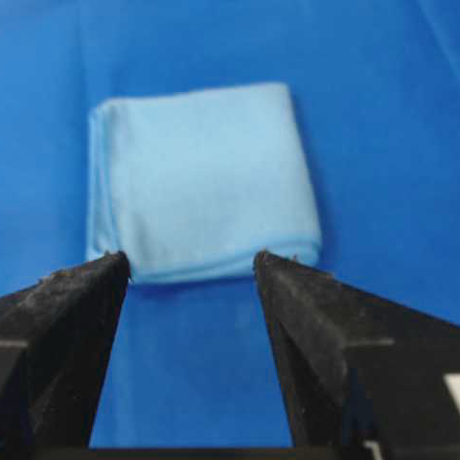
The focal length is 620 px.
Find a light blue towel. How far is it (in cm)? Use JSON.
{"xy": [204, 181], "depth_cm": 41.4}
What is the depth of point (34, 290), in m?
0.114
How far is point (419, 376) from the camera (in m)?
0.080
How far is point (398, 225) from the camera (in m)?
0.401
